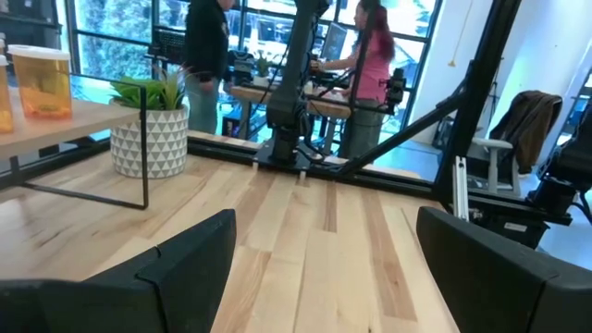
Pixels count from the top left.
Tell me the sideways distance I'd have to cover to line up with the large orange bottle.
Roughly 25.8cm to the left.
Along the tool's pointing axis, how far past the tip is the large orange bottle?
Approximately 19.8cm.
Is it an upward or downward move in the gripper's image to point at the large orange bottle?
That's a move up.
